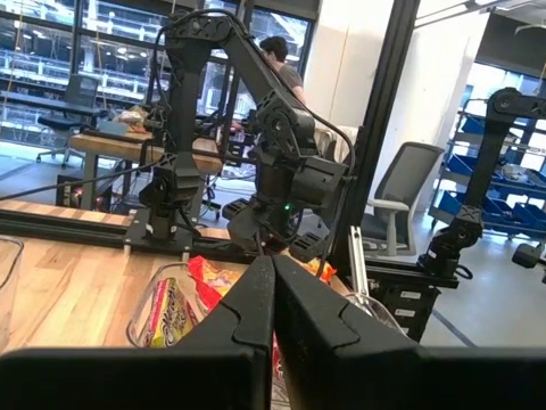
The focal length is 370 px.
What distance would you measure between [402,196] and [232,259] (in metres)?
1.958

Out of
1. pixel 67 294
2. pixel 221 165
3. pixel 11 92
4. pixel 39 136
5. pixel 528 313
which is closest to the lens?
pixel 67 294

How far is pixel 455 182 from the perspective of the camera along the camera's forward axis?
453.3cm

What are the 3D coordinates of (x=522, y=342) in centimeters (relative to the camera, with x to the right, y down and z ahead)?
(162.8, 89.9, 252.2)

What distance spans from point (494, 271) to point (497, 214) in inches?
31.87

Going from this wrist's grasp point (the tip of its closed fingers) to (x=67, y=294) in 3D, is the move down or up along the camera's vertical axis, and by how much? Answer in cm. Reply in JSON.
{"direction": "down", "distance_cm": 10.4}

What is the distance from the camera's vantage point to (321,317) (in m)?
0.070

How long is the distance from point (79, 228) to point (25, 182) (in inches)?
132.92

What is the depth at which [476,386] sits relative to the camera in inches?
1.48

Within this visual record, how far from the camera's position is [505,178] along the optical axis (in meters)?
4.190

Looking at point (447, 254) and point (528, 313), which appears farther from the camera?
point (528, 313)

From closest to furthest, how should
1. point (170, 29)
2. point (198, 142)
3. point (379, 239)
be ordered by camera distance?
point (170, 29) → point (198, 142) → point (379, 239)

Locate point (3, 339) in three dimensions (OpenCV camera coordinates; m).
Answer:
(-0.294, 0.147, 0.373)

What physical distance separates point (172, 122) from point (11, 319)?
0.384 metres

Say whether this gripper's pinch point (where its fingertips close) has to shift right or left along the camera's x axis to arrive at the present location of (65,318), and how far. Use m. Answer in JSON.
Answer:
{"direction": "left", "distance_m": 0.260}

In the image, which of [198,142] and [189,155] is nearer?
[189,155]

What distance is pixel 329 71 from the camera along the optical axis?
4.363 m

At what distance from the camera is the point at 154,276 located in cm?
58.5

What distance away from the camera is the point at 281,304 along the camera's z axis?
0.088m

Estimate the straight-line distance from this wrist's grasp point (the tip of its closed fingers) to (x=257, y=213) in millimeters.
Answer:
453

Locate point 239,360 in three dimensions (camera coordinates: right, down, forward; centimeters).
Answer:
(-0.3, 1.5, 3.5)

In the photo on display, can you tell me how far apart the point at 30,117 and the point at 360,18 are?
154.88 inches

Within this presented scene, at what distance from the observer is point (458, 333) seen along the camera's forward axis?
96.38 inches

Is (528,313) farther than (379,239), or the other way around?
(528,313)

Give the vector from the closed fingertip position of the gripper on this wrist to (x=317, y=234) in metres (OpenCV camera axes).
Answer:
(0.073, 0.028, 0.515)

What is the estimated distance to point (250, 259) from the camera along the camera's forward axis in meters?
0.720

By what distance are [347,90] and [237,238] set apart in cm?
420.1
